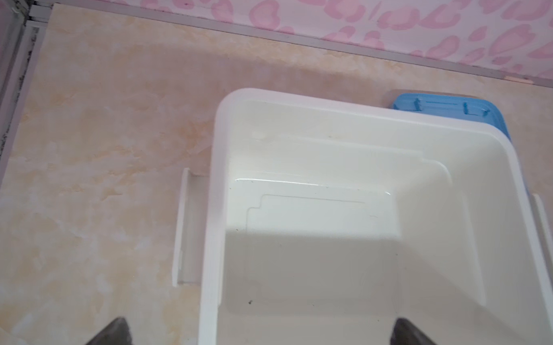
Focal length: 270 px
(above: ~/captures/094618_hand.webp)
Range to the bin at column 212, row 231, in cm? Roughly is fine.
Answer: 20cm.
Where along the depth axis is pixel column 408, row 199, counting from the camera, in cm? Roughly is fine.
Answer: 43cm.
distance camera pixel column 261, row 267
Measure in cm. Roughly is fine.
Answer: 37cm.
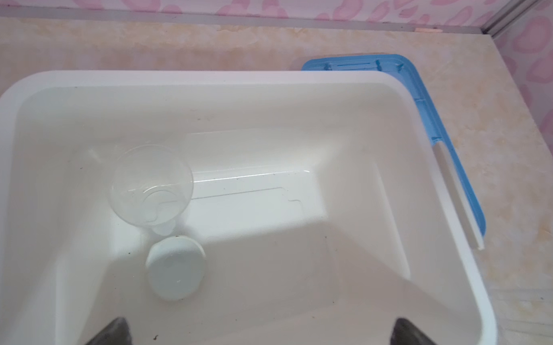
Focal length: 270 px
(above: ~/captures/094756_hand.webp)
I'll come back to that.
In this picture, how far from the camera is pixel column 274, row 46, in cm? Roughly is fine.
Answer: 47cm.
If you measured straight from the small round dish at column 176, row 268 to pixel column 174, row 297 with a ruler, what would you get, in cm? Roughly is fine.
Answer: 3cm.
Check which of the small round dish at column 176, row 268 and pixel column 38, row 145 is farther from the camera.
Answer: The small round dish at column 176, row 268.
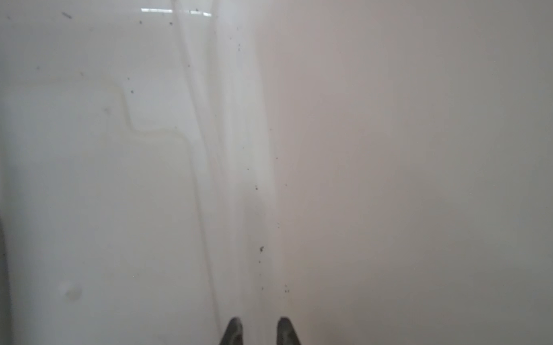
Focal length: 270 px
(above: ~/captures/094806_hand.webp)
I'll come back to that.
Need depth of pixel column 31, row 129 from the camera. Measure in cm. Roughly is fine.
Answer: 8cm.
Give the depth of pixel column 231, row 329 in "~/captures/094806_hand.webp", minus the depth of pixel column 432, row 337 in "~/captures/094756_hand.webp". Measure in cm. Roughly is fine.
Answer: -14cm.
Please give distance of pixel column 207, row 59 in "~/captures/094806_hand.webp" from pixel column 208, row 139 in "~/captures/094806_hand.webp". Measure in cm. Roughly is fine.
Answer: 3cm.
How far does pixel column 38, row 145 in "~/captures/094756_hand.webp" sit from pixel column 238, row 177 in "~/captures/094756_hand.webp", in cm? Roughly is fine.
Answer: 22cm.
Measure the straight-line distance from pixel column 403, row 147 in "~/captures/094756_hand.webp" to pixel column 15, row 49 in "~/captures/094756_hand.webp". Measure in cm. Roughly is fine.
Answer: 49cm.
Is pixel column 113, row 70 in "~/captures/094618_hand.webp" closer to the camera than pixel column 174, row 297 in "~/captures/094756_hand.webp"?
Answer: No.
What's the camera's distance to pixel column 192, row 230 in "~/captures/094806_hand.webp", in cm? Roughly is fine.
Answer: 11cm.
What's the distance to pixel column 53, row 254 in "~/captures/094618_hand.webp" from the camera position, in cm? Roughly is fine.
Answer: 31cm.
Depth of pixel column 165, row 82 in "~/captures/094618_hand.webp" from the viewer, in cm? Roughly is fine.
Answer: 42cm.
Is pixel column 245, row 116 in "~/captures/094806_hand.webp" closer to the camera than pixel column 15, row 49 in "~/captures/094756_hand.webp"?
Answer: Yes.
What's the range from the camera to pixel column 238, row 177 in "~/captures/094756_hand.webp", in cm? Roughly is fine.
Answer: 37cm.
